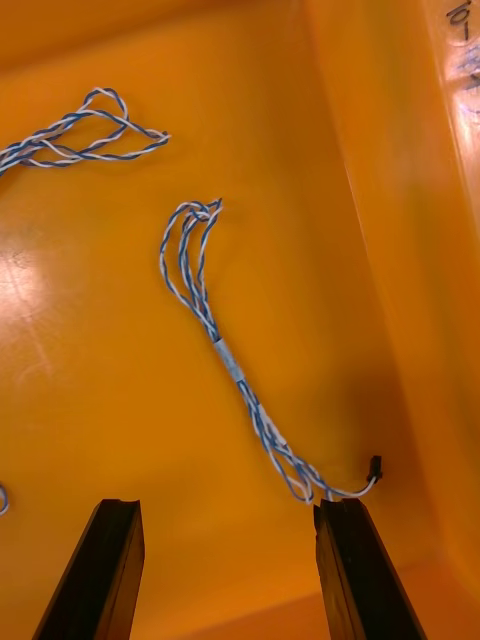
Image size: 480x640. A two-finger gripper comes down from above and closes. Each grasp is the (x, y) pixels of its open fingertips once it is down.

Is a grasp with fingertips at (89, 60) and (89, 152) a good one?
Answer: Yes

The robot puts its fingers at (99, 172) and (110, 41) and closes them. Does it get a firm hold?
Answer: Yes

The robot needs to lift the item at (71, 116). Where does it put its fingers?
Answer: [[103, 154], [114, 62]]

